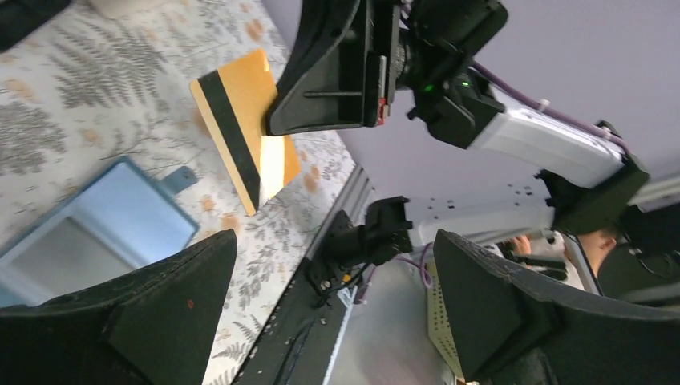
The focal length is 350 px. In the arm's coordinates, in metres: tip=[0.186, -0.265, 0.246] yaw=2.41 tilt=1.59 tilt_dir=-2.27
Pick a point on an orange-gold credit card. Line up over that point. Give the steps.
Orange-gold credit card: at (234, 91)
Going straight down, the gripper lands at: (74, 345)
Gap right in the picture ≈ -0.052 m (measured parallel to the ground, though from here the point appears right of the landing spot)
Gap up in the picture ≈ 0.079 m
Picture right, in the arm's axes = (cos(yaw), sin(yaw)) = (cos(2.41), sin(2.41)) = (-0.744, 0.668)
Picture up, in the arm's axes = (-sin(yaw), cos(yaw)) = (-0.668, -0.744)
Move = gap right × picture right + gap up × picture up = -0.052 × (-0.744, 0.668) + 0.079 × (-0.668, -0.744) = (-0.014, -0.094) m
Target = tip + move = (0.186, -0.265) + (-0.014, -0.094) = (0.172, -0.359) m
Distance to move = √((-0.014)² + (-0.094)²) = 0.095 m
Lined up before moving (within 0.02 m)? 0.095 ≥ 0.02, so no
